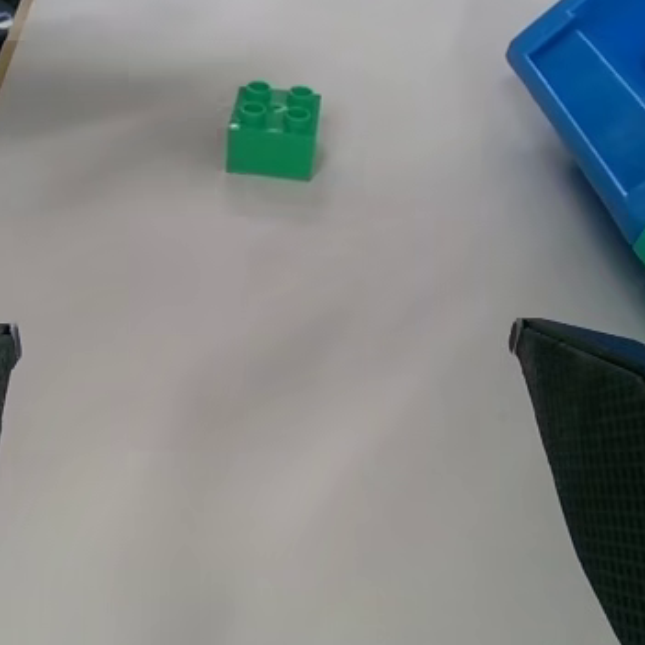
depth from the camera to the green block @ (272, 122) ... 10 in
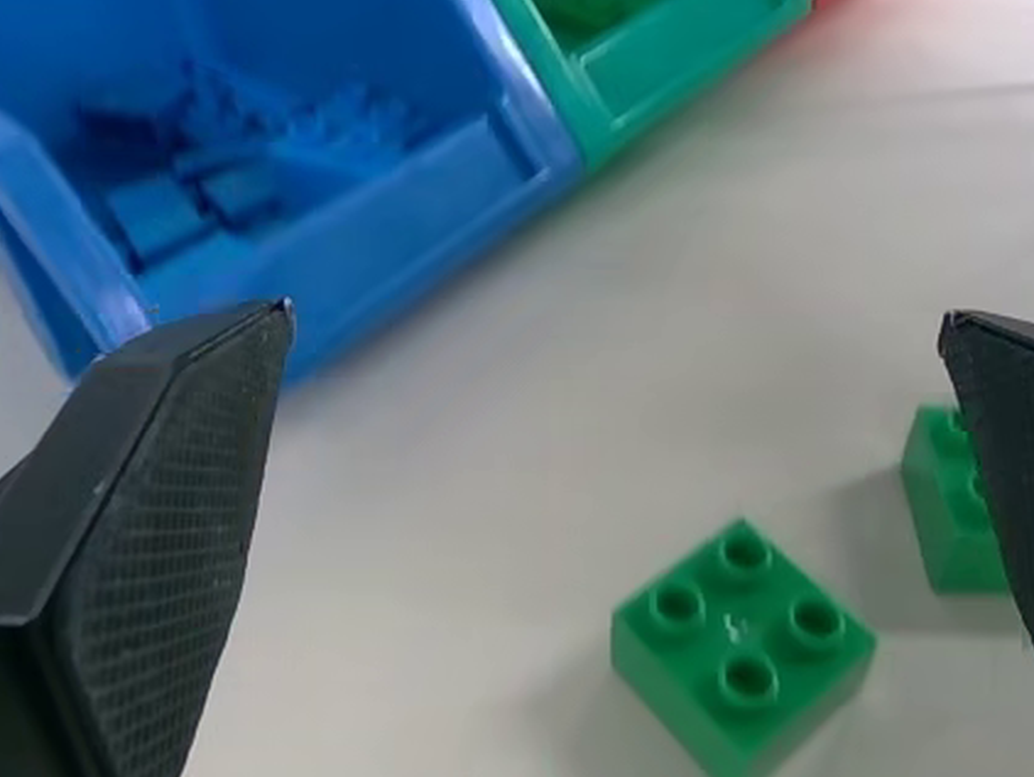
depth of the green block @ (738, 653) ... 6 in
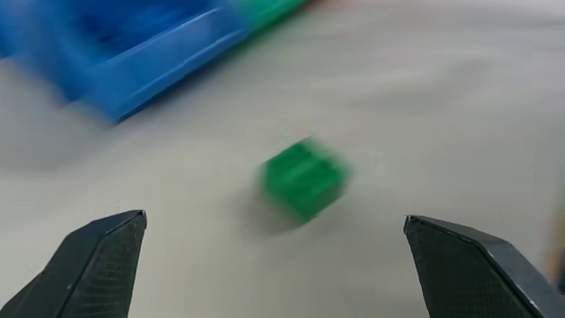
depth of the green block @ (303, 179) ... 8 in
